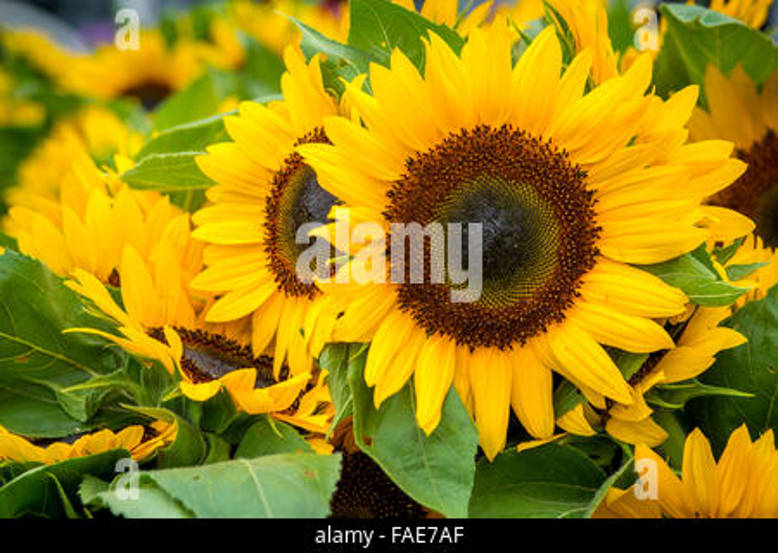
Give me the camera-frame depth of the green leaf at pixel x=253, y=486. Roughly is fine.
approximately 55 centimetres
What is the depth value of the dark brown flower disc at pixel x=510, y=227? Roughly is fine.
approximately 61 centimetres
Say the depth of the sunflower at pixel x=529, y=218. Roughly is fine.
approximately 61 centimetres
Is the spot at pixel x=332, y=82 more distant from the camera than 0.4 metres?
yes
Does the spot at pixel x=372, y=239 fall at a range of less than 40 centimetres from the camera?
no
